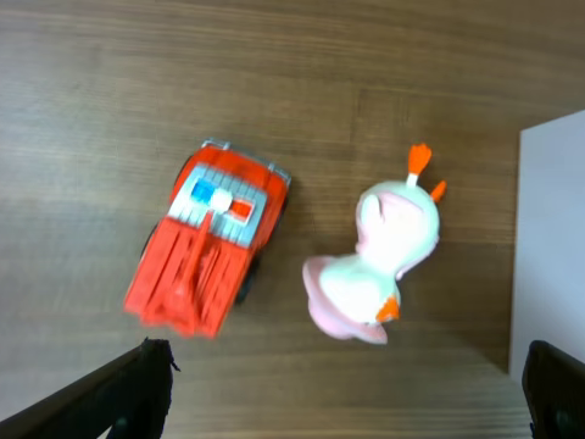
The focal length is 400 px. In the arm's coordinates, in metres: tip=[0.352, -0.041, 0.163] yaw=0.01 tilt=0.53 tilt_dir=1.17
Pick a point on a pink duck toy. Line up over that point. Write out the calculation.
Pink duck toy: at (347, 281)
Where the gripper would land: (290, 278)
Offset right in the picture: about 0.029 m
Offset up in the picture: about 0.004 m
Picture right, in the arm's axes = (cos(yaw), sin(yaw)) = (cos(0.01), sin(0.01)) = (1.000, 0.010)
Picture up, in the arm's axes = (-sin(yaw), cos(yaw)) = (-0.010, 1.000)
Move = offset right * picture right + offset up * picture up = 0.029 * (1.000, 0.010) + 0.004 * (-0.010, 1.000) = (0.029, 0.004) m
Target = tip + move = (0.352, -0.041) + (0.029, 0.004) = (0.381, -0.037) m
Length of the move = sqrt(0.029^2 + 0.004^2) = 0.029 m
Lined up before moving (within 0.02 m)? 0.029 >= 0.02, so no
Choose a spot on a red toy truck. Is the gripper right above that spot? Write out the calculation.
Red toy truck: at (212, 232)
Where the gripper would land: (290, 278)
Offset right in the picture: about -0.043 m
Offset up in the picture: about 0.030 m
Picture right, in the arm's axes = (cos(yaw), sin(yaw)) = (cos(0.01), sin(0.01)) = (1.000, 0.010)
Picture up, in the arm's axes = (-sin(yaw), cos(yaw)) = (-0.010, 1.000)
Move = offset right * picture right + offset up * picture up = -0.043 * (1.000, 0.010) + 0.030 * (-0.010, 1.000) = (-0.043, 0.030) m
Target = tip + move = (0.352, -0.041) + (-0.043, 0.030) = (0.309, -0.011) m
Length of the move = sqrt((-0.043)^2 + 0.030^2) = 0.052 m
Lined up (within 0.02 m)? 0.052 >= 0.02, so no
